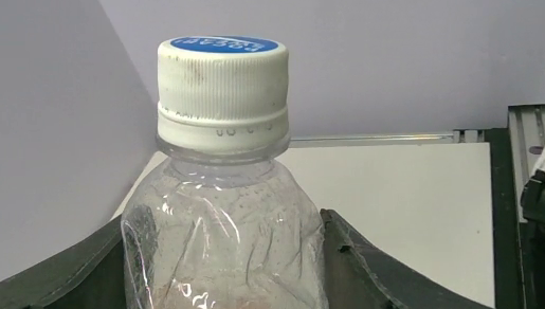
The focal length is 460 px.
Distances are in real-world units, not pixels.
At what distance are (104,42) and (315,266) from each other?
3.028 ft

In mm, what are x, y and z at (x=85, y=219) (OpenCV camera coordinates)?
(-365, 127, 872)

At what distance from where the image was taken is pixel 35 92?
773 millimetres

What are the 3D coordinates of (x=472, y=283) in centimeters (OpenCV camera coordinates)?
(26.5, 17.1, 61.3)

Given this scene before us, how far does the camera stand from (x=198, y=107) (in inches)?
3.70

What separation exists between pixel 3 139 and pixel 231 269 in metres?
0.745

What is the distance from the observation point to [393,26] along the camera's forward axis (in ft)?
2.570

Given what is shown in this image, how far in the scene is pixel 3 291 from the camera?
0.079 meters

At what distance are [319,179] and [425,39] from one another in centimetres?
30.1

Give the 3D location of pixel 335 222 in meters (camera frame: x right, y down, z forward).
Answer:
(0.017, 0.019, 0.127)

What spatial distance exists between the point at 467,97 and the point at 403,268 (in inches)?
32.00

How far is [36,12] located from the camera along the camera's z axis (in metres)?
0.780

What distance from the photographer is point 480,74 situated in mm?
795

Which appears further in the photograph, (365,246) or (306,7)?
(306,7)

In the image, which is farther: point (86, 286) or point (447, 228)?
point (447, 228)

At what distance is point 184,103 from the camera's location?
3.73 inches

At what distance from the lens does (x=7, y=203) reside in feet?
2.360

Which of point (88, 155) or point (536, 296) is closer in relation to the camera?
point (536, 296)

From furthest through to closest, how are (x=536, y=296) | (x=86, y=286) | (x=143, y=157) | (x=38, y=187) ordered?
(x=143, y=157), (x=38, y=187), (x=536, y=296), (x=86, y=286)

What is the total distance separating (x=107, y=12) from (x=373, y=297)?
98.3cm

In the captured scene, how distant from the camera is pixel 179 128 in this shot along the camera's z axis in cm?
9.8

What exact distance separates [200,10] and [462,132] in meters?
0.542

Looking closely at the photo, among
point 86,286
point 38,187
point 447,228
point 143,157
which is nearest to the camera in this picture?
point 86,286
